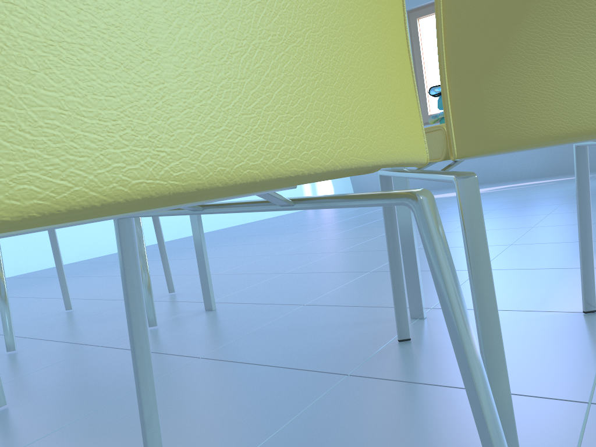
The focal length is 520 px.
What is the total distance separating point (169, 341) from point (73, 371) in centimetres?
21

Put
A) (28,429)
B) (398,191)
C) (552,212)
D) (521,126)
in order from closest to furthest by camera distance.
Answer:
1. (398,191)
2. (521,126)
3. (28,429)
4. (552,212)

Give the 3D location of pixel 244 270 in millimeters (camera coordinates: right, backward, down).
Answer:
(-215, -2085, 192)

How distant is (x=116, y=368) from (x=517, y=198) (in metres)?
3.01

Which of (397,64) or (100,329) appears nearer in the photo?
(397,64)

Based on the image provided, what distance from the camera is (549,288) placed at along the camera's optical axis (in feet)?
3.92

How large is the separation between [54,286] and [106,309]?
2.97ft

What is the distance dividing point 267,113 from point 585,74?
463mm

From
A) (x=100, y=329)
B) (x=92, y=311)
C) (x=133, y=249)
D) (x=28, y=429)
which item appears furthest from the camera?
(x=92, y=311)

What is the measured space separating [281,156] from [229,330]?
108 centimetres

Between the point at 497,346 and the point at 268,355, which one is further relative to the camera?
the point at 268,355

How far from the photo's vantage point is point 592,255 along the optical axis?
0.97 m

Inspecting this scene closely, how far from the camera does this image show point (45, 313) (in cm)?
180

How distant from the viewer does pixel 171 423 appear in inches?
30.5

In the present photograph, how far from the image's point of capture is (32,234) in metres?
3.28

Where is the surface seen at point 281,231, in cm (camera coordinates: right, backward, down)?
(-11, -352, 5)

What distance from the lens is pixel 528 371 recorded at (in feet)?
2.54

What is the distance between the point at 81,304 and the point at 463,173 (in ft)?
5.49

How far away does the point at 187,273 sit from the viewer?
2.25m

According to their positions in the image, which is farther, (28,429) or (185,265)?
(185,265)

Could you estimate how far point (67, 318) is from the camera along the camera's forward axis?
5.47ft

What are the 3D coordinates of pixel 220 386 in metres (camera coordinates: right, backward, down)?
(-0.13, -0.89, 0.28)

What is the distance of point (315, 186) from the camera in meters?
5.68
